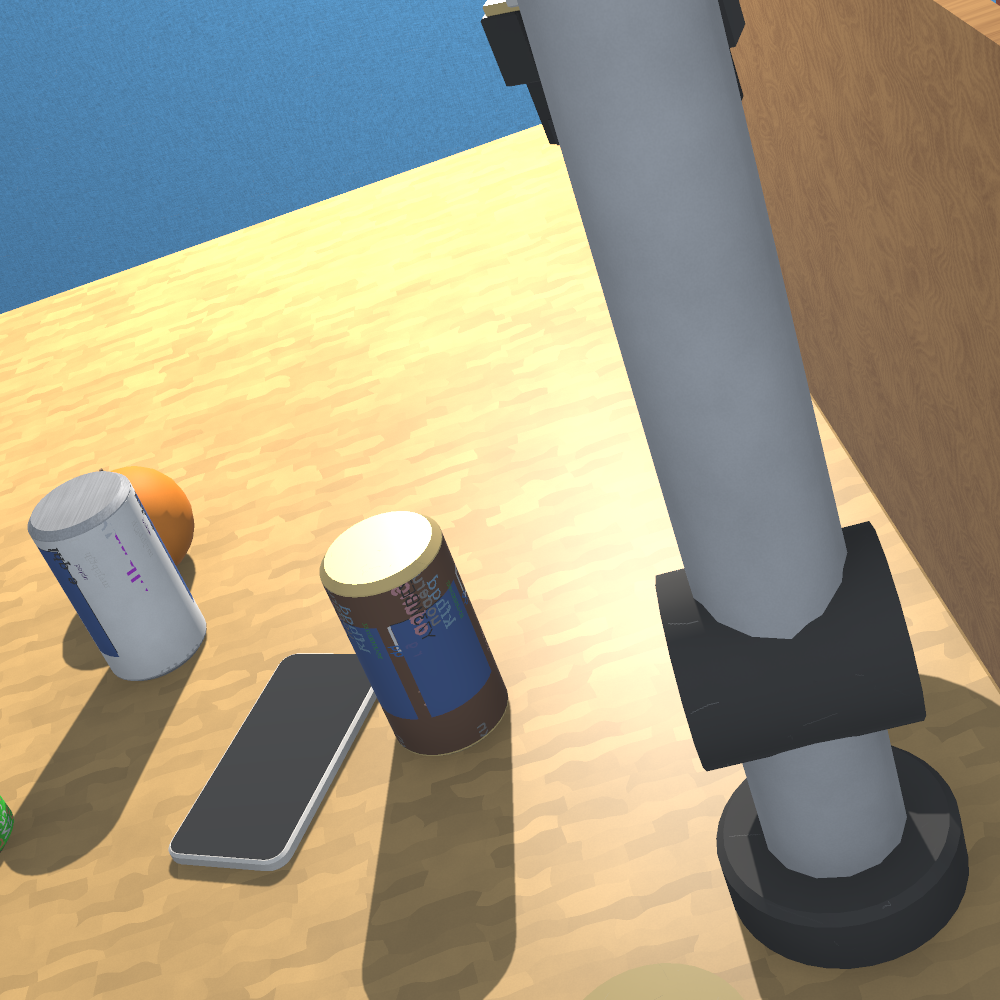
Operator: quick check: the surface at (662, 597) or the can at (415, 632) closer to cam?
Robot: The surface at (662, 597)
Operator: Tell me the distance between the camera and the surface at (789, 735). No need to be exact.
Robot: Approximately 22 in
Operator: camera to the phone at (277, 766) distance pls
No need to be exact.
Robot: Approximately 32 in
Operator: With the surface at (284, 849) as zero, what's the depth of the surface at (947, 437)? No need to be exact.
Robot: Approximately 11 in
Operator: Along the viewing direction, how far away is the surface at (889, 36)? No need to be exact.
Robot: Approximately 35 in
Operator: Farther one, the surface at (612, 26) or the surface at (894, 557)?
Robot: The surface at (894, 557)
